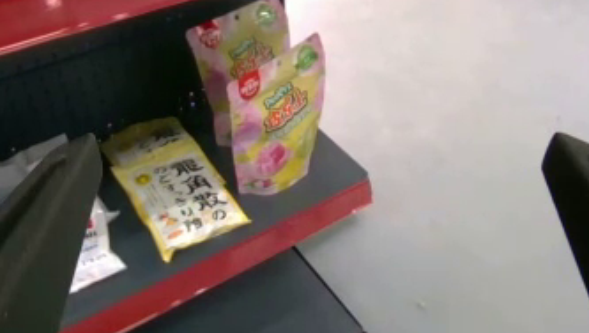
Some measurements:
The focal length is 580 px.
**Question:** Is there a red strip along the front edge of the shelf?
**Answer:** Yes, there is.

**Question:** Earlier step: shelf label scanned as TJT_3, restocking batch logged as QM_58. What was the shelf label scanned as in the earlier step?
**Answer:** The shelf label was scanned as TJT_3.

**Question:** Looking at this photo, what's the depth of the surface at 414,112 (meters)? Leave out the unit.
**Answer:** 1.78

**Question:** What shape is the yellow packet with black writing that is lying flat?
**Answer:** It is roughly rectangular.

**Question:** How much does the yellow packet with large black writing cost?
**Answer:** Can't tell from the photo.

